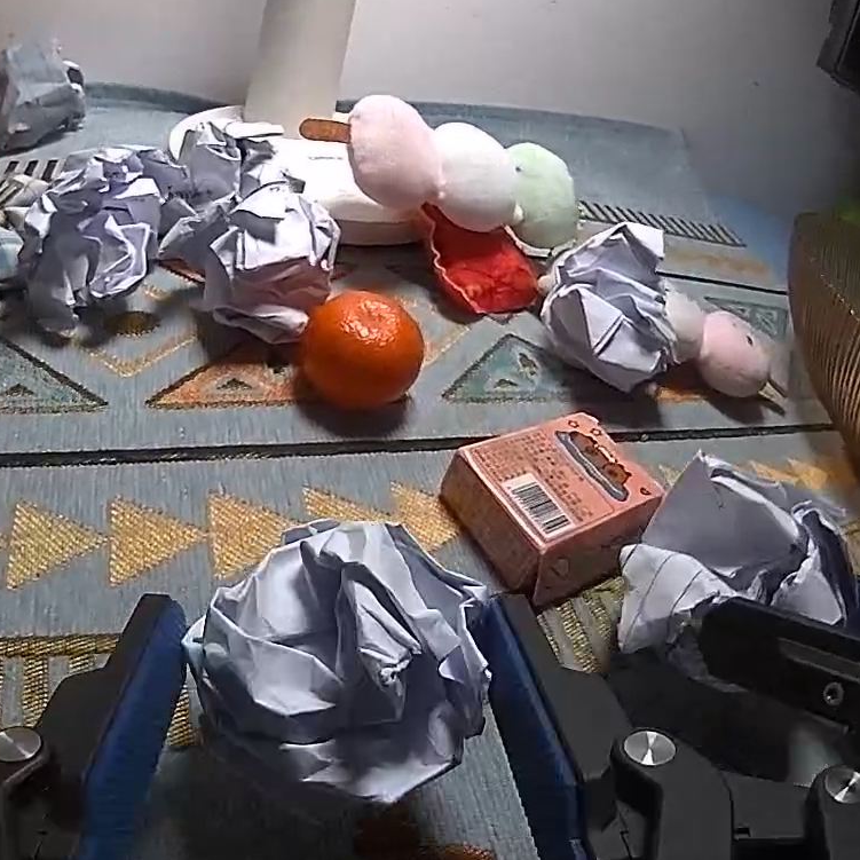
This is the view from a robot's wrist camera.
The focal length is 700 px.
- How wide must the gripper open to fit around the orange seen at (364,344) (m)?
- Around 0.037 m
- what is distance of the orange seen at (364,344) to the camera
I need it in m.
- Around 0.210 m
